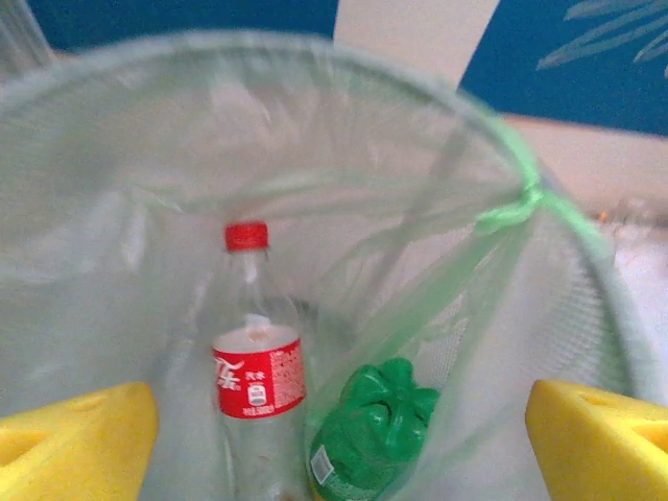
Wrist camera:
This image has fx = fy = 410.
The axial distance from the jaws to the green bottle is 100 mm.
Measured against the claw, the green bottle lies right.
Viewed through the wrist-mounted camera, the green bottle is displaced vertically from the gripper's boresight by 116 mm down.
